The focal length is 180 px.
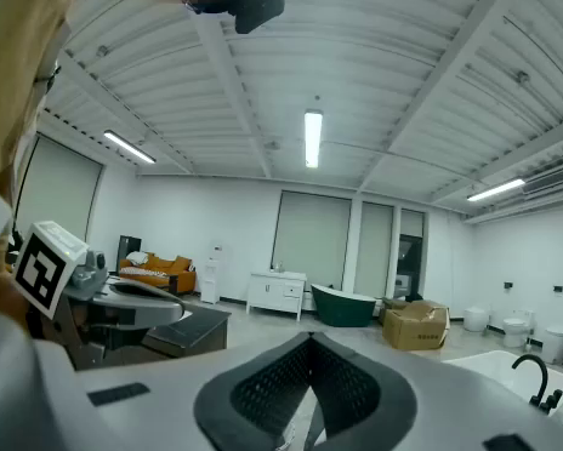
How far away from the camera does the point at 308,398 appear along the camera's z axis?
108.8cm

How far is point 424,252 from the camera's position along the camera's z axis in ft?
11.06

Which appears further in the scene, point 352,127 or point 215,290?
point 215,290

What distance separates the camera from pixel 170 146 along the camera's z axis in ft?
10.83

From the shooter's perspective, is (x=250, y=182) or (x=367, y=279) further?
(x=250, y=182)

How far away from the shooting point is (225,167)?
402.3 cm

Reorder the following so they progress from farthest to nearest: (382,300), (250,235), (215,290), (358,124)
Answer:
(250,235)
(215,290)
(382,300)
(358,124)

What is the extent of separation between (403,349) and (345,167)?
124.42 inches

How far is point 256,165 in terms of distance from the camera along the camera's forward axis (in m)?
3.77

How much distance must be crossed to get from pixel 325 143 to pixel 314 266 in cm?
236.6

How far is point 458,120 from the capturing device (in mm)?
1386

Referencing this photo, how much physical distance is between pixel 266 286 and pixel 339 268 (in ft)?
5.18

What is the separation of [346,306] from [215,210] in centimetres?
338.0

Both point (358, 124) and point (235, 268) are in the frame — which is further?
point (235, 268)

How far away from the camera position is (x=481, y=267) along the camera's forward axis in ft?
8.75

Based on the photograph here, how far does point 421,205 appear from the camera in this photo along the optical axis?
3.50 meters

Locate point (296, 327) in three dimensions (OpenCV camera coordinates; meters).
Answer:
(0.205, 1.636, 2.653)

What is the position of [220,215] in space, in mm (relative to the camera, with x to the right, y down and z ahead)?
(-1368, -240, 4106)

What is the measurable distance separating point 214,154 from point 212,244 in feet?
6.10

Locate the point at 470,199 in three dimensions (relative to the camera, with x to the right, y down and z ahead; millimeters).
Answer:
(3363, -586, 2290)

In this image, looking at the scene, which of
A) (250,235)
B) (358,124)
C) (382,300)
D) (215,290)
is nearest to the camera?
(358,124)

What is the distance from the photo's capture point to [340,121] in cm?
213.4

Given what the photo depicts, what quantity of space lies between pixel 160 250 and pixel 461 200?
279.47 inches
